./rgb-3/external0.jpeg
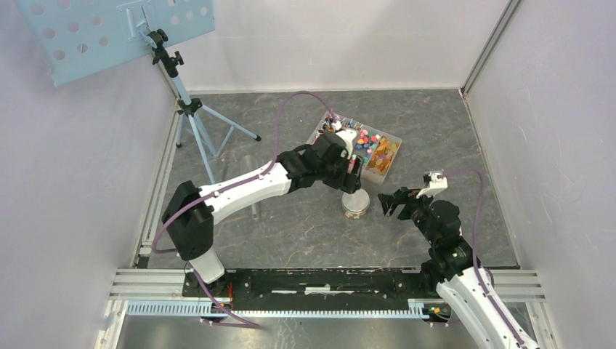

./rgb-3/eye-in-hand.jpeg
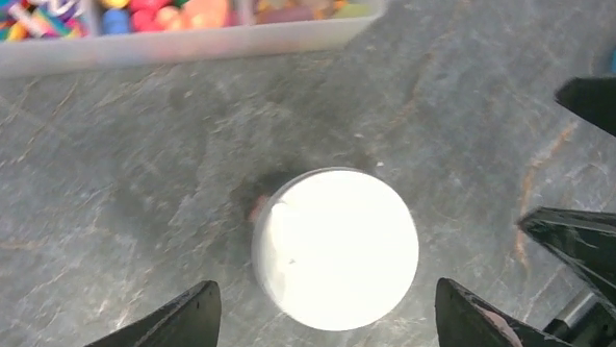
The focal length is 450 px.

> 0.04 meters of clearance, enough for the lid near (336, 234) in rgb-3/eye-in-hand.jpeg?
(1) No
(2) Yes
1
